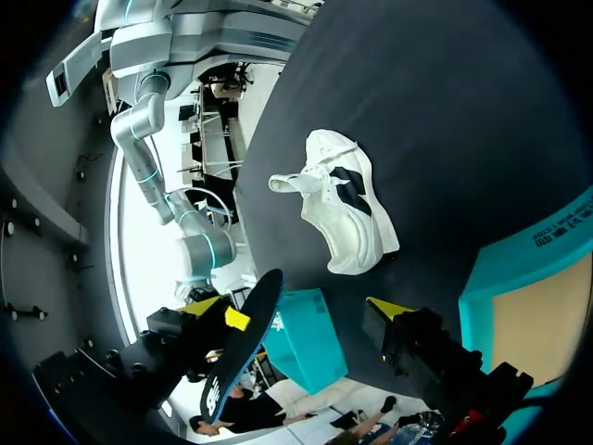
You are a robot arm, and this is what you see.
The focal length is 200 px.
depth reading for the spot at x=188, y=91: 3.6 metres
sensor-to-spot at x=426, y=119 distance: 0.2 metres
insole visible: yes
